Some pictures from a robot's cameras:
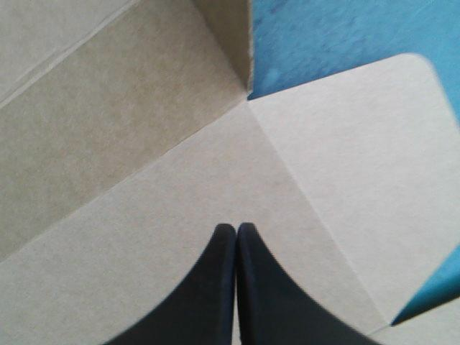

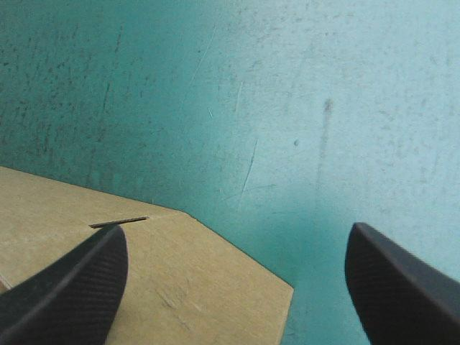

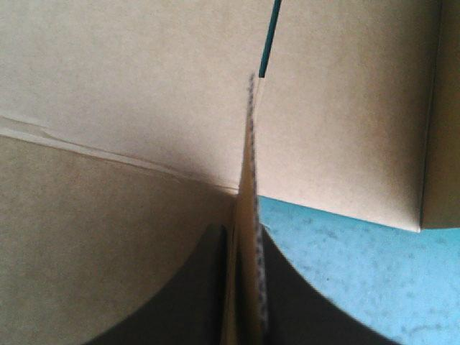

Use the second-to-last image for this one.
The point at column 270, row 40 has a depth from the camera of 294 mm.
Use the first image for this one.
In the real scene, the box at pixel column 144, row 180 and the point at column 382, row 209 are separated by 156 mm, point to point.
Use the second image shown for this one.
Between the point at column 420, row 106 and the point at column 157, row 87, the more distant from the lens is the point at column 157, row 87.
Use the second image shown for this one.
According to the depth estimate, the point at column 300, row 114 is 281 mm from the camera.
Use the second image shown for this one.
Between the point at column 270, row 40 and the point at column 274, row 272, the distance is 185 mm.
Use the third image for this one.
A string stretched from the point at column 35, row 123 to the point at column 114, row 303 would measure 80 mm.
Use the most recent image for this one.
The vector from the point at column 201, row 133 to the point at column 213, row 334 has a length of 109 mm.
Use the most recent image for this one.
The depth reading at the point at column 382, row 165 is 192 mm.
